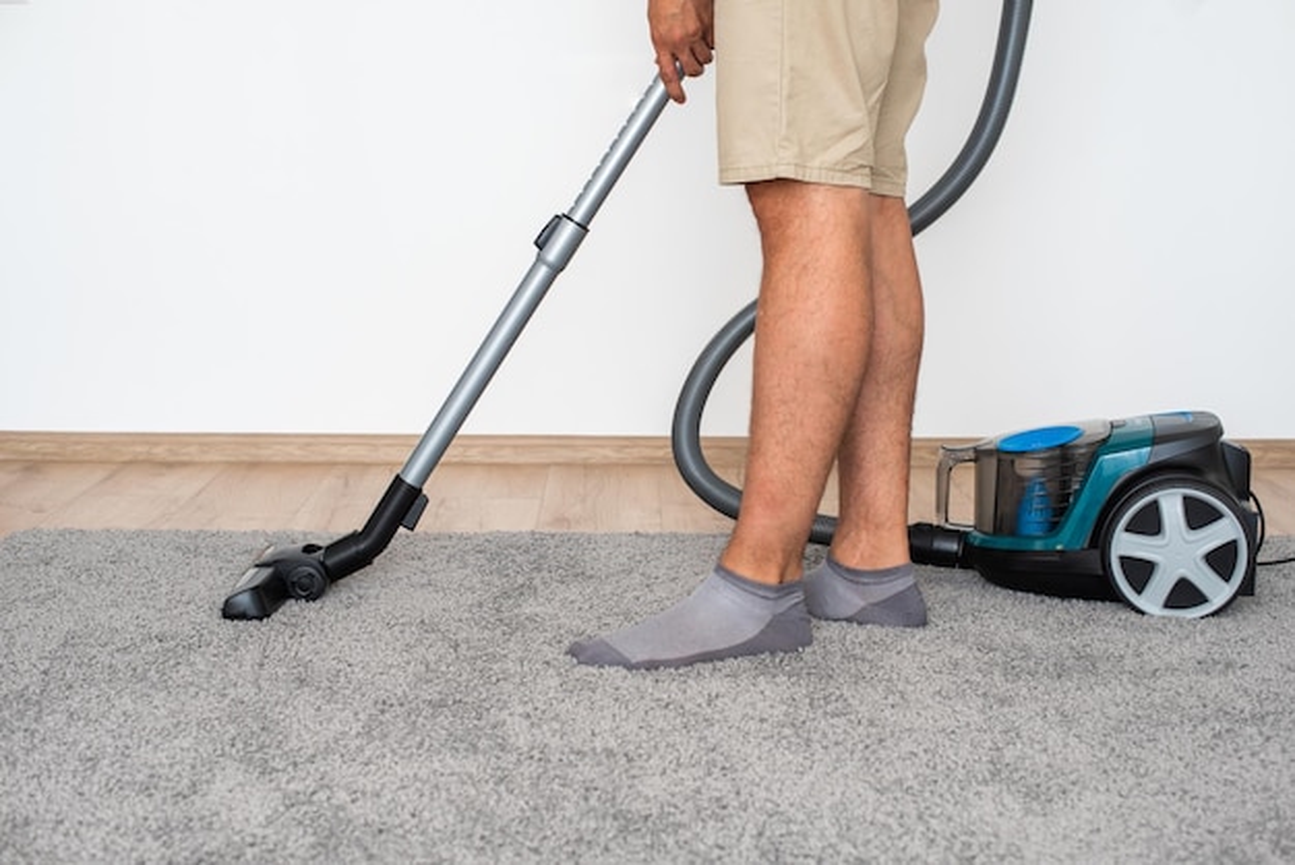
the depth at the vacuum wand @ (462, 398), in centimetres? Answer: About 248.3 centimetres from the camera.
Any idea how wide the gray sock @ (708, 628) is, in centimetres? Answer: Maybe 8.2 centimetres.
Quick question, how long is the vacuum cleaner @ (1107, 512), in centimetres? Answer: 39.8 centimetres or so.
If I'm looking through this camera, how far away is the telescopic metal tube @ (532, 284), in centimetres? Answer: 247.0 centimetres.
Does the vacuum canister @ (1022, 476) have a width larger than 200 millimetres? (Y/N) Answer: N
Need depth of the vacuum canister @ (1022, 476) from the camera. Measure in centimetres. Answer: Around 252.8 centimetres.
